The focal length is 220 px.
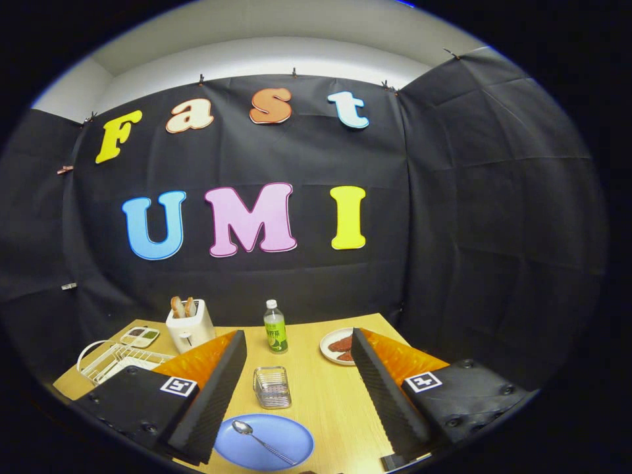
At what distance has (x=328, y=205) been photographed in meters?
0.904

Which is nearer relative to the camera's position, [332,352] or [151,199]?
[332,352]

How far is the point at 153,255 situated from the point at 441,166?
53.90 inches

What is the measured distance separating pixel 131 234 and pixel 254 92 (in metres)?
0.969

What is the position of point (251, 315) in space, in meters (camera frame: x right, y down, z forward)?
(-0.270, 0.381, 0.833)

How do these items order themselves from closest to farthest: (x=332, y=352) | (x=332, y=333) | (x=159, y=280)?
(x=332, y=352) → (x=332, y=333) → (x=159, y=280)

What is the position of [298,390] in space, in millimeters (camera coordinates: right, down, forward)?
(-35, 446, 414)

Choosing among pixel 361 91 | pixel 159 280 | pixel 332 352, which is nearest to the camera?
pixel 332 352

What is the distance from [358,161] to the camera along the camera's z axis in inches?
36.82

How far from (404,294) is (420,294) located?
9.7 centimetres

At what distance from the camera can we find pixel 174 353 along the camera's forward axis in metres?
0.516

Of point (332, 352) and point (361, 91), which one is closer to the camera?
point (332, 352)

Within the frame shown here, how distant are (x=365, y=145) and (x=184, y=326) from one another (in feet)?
3.669

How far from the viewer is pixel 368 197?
3.117 feet

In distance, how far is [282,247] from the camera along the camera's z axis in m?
0.855

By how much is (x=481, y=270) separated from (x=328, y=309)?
703 millimetres

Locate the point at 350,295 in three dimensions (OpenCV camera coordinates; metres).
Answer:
(0.160, 0.302, 0.940)

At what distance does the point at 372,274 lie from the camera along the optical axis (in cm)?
96.8

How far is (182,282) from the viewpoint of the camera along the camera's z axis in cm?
75.9

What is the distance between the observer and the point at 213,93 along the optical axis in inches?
29.53

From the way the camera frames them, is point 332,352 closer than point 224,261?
Yes

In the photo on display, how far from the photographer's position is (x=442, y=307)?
0.834 meters

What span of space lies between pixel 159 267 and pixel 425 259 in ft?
3.988
